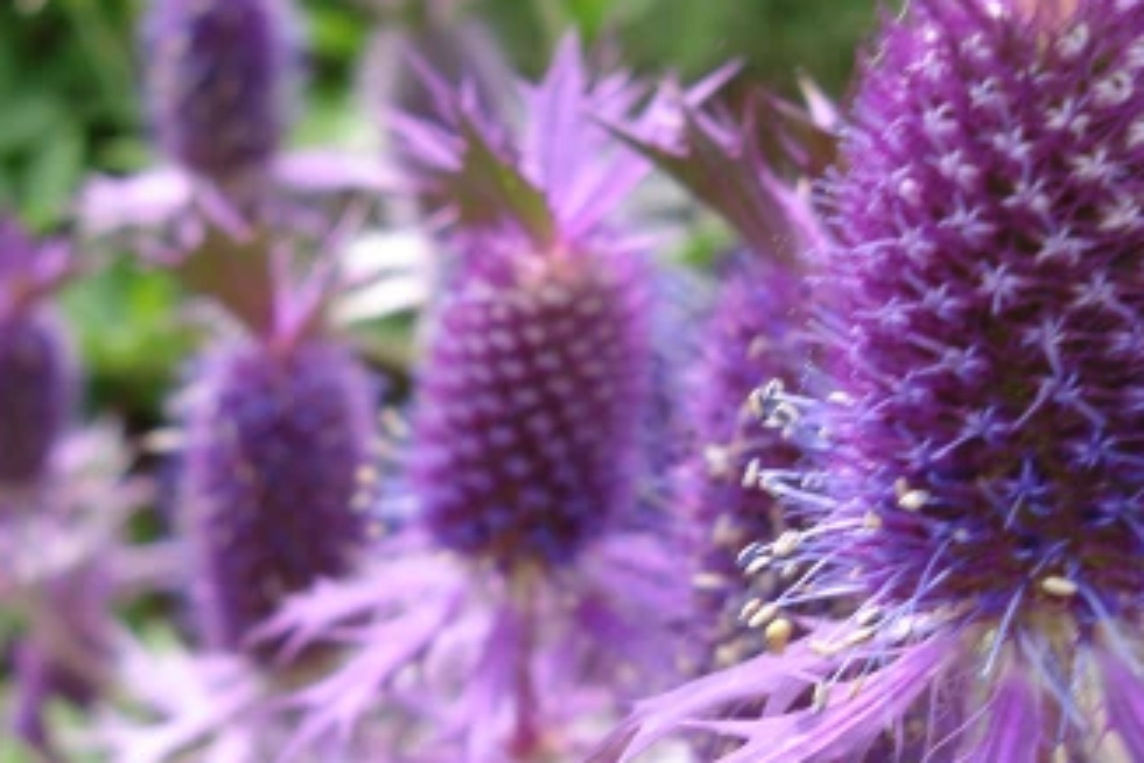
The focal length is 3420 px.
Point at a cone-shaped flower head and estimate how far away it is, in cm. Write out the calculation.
Location: (537, 337)
Opposite edges: (516, 565), (565, 50)
Size in pixels = sqrt((565 - 516)^2 + (565 - 50)^2) = 517 px
Actual size: about 3.8 cm
Distance from the camera = focal length * actual size / size in pixels = 3420 * 3.8 / 517 = 25.1 cm
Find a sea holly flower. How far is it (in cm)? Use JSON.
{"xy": [509, 456], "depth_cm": 25.5}
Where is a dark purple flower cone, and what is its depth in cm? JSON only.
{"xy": [1037, 306], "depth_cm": 19.7}
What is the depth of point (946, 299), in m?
0.20
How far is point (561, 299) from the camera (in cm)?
25.2
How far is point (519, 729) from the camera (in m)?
0.26
